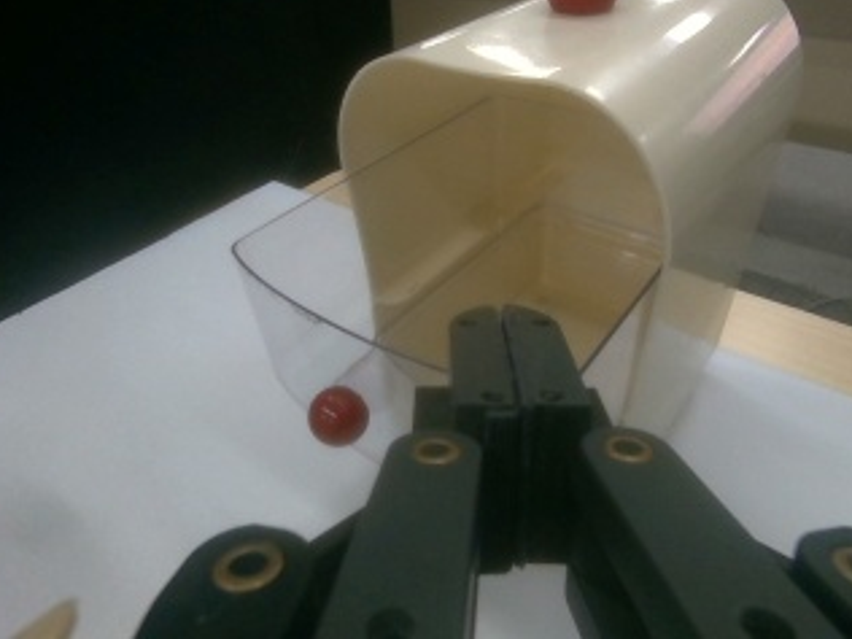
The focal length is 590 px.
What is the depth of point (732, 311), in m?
0.433
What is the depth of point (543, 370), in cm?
8.7
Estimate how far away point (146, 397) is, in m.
0.363
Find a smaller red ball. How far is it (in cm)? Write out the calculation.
Location: (338, 408)
Endpoints: (316, 395), (358, 437)
Apparent size = sqrt((358 - 316)^2 + (437 - 395)^2) = 59 px
True size ≈ 1.7 cm
Depth = focal length * true size / apparent size = 590 * 1.7 / 59 = 17.0 cm
